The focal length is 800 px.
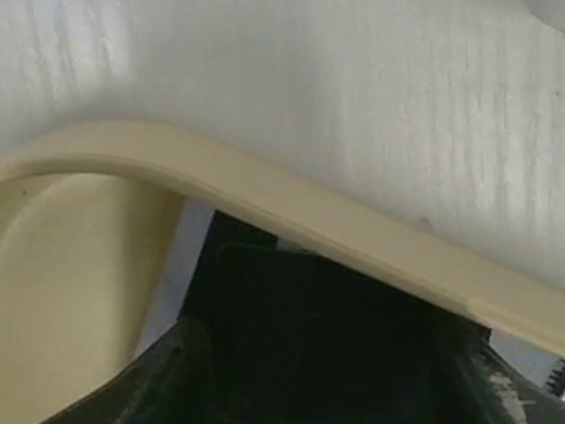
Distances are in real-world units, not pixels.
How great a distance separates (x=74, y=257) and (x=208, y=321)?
29 millimetres

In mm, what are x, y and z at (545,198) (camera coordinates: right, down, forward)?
(52, -3, 156)

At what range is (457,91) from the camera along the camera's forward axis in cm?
14.9

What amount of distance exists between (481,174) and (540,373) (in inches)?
1.59

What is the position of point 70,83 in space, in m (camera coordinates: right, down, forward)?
(-0.038, -0.023, 0.146)

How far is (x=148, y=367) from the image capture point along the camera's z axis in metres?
0.114

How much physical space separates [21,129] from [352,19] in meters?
0.064

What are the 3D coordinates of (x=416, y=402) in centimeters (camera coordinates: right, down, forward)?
(2.6, 3.7, 15.2)

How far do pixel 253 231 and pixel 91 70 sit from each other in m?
0.041

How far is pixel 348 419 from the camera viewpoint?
15.3 cm

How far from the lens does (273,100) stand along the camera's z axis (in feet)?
0.487

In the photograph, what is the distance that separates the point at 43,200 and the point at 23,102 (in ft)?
0.060

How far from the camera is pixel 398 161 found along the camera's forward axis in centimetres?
15.2

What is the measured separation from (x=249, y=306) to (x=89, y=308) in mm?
33

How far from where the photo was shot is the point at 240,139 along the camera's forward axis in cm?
15.0

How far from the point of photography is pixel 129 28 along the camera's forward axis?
0.472ft

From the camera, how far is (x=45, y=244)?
0.154 m

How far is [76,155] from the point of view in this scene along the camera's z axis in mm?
125
